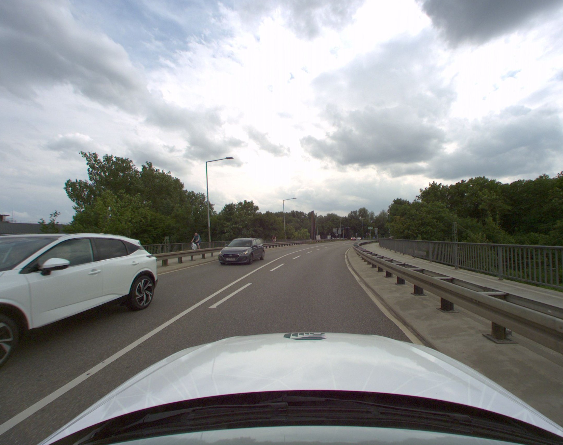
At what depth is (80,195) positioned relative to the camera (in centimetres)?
6639

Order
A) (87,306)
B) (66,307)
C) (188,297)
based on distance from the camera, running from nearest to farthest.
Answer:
(66,307) → (87,306) → (188,297)

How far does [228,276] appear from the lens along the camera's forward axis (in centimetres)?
974

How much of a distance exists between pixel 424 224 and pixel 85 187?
82.0 meters

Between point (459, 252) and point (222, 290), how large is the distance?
8.31 metres

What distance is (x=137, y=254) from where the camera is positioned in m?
5.53

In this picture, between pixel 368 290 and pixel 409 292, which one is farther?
pixel 368 290

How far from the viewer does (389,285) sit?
680cm

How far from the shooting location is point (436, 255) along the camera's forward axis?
415 inches

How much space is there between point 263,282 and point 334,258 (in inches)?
365

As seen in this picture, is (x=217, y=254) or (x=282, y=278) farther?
(x=217, y=254)

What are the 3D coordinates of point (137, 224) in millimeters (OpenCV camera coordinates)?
(-27321, 485, 50342)

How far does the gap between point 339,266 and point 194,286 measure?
7238 mm

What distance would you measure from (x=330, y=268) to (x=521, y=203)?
8147 centimetres

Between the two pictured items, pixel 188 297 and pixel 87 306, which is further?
pixel 188 297

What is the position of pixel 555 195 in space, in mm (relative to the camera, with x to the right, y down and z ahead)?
(60323, -5807, 51413)

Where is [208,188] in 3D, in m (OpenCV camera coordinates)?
(-6.81, -3.06, 24.45)

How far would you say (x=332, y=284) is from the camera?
7877 mm

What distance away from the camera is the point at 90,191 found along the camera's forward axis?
67838 mm

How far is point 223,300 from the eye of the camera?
600 cm

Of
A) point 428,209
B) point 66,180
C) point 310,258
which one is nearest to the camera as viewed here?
point 310,258

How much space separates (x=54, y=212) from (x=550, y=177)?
128m

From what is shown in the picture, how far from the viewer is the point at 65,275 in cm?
389
